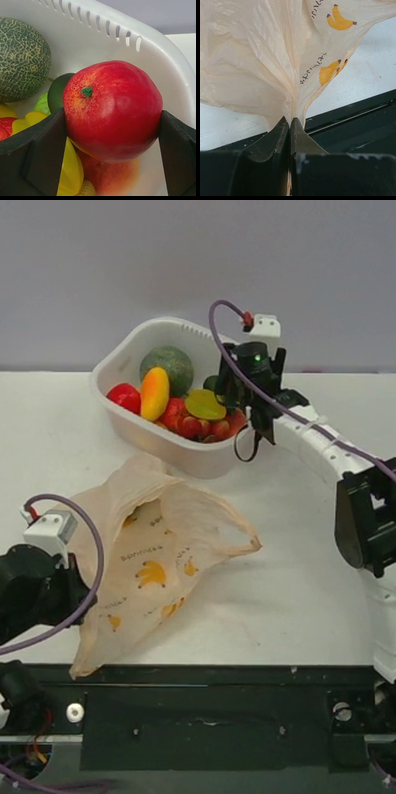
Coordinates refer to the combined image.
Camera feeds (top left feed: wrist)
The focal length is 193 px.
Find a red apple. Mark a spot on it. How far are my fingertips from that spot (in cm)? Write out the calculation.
Where the fingertips would meet: at (112, 113), depth: about 14.9 cm
Red apple: at (112, 109), depth: about 11.6 cm
Ahead = object depth - fingertip depth = 11.6 - 14.9 = -3.3 cm
Right of the fingertips: about 0.1 cm
Down from the fingertips: about -0.6 cm
Straight-line distance = sqrt(ahead^2 + right^2 + down^2) = sqrt((-3.3)^2 + 0.1^2 + (-0.6)^2) = 3.4 cm
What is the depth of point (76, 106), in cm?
12.6
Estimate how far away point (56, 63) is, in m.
0.301
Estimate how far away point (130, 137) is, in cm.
11.9
